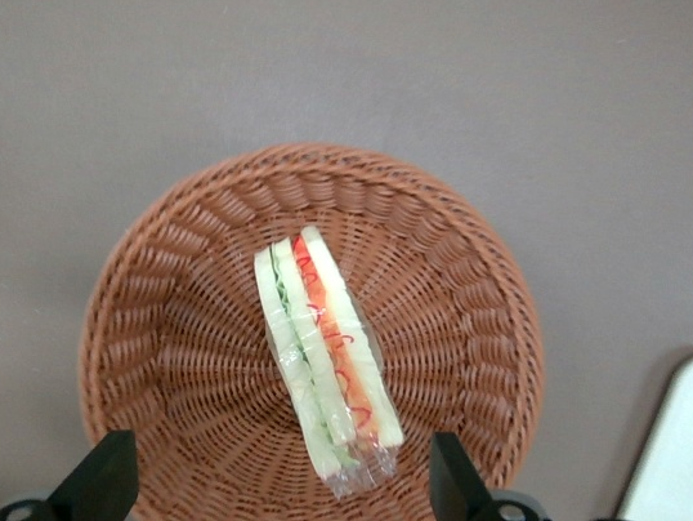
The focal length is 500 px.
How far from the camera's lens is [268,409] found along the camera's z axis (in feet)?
1.159

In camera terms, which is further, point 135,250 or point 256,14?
point 256,14

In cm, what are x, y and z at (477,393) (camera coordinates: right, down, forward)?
(9.1, 9.3, 35.0)

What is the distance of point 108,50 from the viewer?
13.48 inches

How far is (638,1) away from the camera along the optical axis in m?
0.363

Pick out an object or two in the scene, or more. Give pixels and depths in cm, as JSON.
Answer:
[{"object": "sandwich", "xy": [325, 350], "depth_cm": 26.5}, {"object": "basket", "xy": [165, 350], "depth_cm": 35.1}]

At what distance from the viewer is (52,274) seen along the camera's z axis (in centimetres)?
34.9

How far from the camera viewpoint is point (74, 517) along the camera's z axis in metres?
0.107

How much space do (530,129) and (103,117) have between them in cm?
30.1

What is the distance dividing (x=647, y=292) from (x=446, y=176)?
0.174m

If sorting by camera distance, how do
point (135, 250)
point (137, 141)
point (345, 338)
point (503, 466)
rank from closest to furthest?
1. point (345, 338)
2. point (135, 250)
3. point (503, 466)
4. point (137, 141)

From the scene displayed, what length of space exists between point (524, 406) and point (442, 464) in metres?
0.211

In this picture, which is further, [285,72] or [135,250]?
[285,72]

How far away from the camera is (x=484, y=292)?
32.7 cm

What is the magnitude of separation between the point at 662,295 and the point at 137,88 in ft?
1.341

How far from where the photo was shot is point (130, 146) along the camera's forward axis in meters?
0.347

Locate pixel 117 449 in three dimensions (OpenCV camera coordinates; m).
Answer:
(-0.062, 0.051, 0.130)

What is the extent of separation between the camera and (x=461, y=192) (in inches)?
14.34
